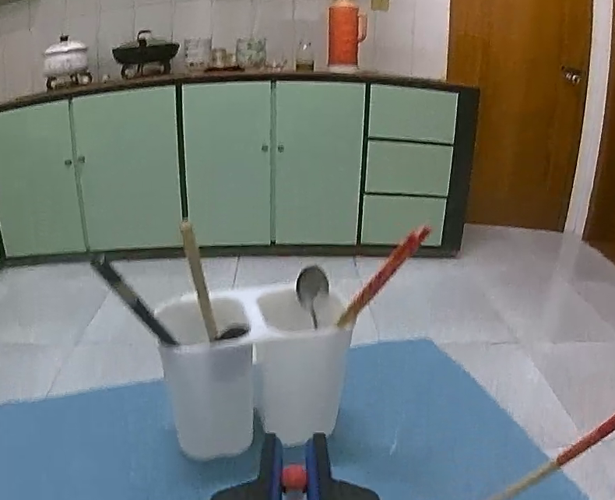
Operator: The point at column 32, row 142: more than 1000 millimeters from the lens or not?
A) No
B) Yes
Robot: B)
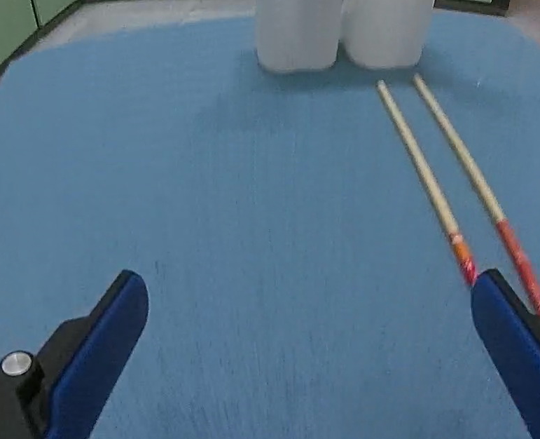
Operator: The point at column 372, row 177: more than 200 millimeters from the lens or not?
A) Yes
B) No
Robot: A)
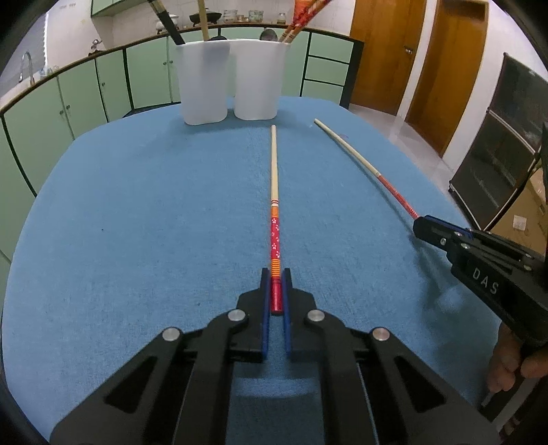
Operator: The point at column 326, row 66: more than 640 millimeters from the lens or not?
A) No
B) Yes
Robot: B)
